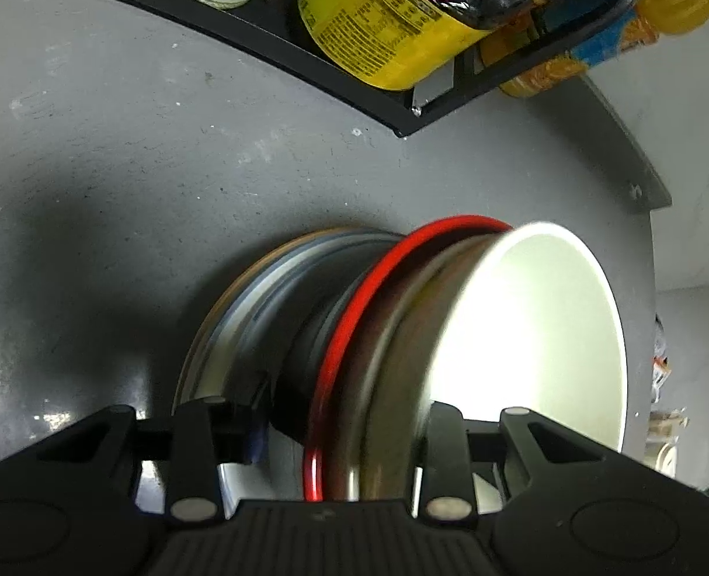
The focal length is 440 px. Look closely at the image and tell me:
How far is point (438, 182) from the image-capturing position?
0.30 meters

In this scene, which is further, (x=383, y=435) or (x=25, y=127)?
(x=25, y=127)

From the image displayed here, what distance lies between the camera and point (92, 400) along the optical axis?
0.533 feet

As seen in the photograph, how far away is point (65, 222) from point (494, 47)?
1.215 feet

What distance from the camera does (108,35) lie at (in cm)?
17.8

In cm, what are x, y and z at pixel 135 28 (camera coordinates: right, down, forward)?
(-11.6, -14.2, 18.7)

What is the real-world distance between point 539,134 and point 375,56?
0.27 metres

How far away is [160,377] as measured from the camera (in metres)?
0.18

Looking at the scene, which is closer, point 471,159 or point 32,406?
point 32,406

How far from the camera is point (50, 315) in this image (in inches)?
6.15

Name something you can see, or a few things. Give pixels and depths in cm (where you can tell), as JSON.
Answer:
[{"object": "black wire rack", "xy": [267, 46]}, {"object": "white bowl", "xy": [529, 332], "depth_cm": 20.2}, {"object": "yellow-labelled oil jug", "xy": [384, 24], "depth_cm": 19.3}]

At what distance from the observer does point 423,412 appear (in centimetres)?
9.8

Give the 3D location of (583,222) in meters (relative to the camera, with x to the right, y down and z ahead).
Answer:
(0.259, -0.072, 0.444)

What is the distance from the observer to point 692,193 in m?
0.57

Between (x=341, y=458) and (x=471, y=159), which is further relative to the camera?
(x=471, y=159)

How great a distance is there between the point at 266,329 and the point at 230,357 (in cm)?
1.8

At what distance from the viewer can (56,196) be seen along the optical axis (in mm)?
162
